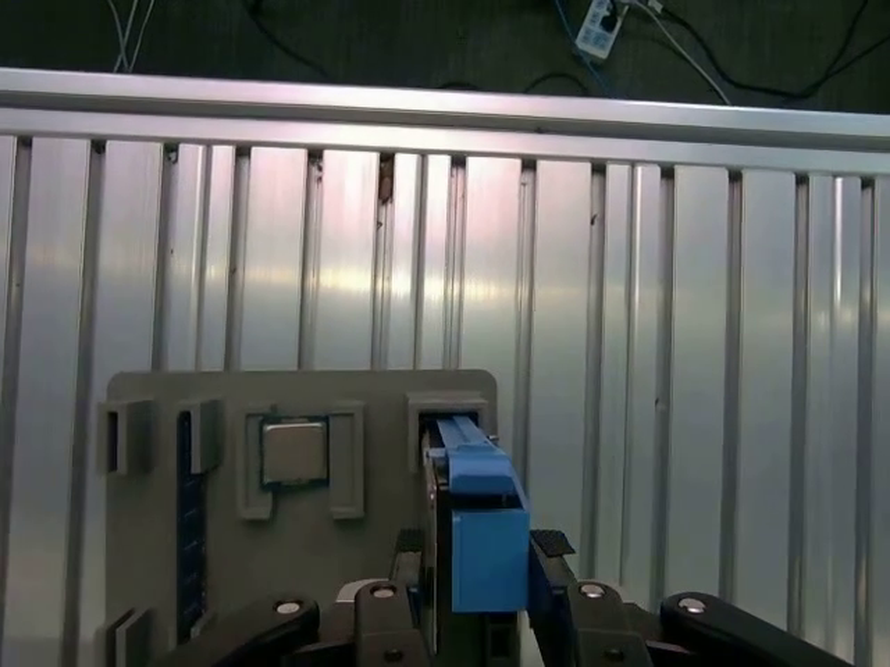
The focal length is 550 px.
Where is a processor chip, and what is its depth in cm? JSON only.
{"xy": [295, 450], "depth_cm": 28.3}
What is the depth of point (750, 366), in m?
0.312
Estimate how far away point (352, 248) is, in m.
0.305
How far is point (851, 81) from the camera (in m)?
1.213
